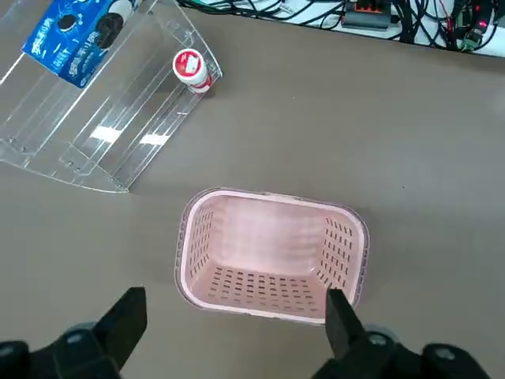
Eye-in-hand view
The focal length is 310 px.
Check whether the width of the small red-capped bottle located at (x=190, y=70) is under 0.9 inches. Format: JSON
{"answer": false}
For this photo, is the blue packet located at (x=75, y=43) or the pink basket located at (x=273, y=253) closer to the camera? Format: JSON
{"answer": "blue packet"}
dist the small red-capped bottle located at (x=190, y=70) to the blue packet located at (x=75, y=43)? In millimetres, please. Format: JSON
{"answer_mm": 183}
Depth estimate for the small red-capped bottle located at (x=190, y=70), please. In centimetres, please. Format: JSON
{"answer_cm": 52.0}
